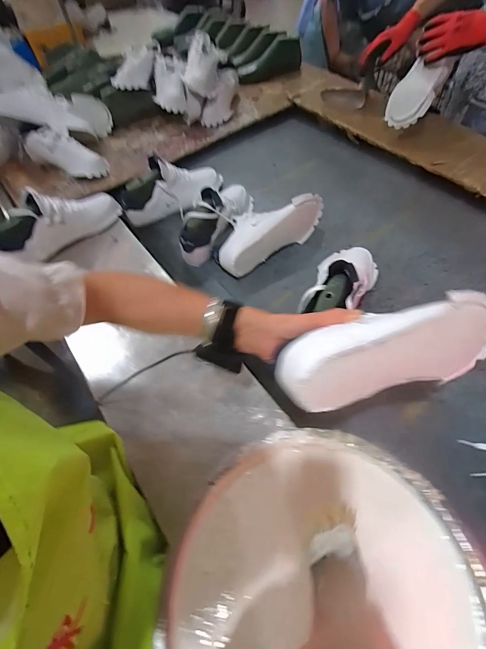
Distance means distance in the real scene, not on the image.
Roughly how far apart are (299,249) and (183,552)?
25.33 inches

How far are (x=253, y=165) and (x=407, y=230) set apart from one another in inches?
20.29

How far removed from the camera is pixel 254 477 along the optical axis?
15.64 inches

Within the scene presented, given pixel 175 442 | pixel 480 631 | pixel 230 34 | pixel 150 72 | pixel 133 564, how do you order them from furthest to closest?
pixel 230 34
pixel 150 72
pixel 175 442
pixel 133 564
pixel 480 631

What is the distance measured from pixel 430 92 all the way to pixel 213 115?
625 millimetres

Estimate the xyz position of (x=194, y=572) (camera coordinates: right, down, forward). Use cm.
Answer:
(-5.2, 26.6, 34.3)

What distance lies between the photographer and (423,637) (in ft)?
1.065

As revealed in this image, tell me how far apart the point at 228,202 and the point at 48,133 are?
0.566m

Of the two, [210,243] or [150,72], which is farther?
[150,72]

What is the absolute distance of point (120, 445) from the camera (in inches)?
19.42

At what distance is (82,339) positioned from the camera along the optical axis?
61.7 centimetres

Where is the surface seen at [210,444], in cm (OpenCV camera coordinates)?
(-5.1, 18.7, 49.9)

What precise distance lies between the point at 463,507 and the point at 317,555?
374 millimetres

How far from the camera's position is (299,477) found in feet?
1.280

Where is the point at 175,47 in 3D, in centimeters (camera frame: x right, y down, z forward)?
(-30.2, -123.5, 142.4)

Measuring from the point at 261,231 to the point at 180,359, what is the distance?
33.5 cm

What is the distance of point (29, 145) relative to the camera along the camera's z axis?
2.941 ft

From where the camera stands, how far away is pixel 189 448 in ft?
1.631

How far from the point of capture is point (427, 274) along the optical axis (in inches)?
27.94

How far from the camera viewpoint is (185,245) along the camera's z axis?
0.711 meters

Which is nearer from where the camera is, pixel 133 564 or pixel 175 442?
pixel 133 564

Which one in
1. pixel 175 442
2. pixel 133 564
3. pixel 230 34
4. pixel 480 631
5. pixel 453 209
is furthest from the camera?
pixel 230 34

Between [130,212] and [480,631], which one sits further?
[130,212]
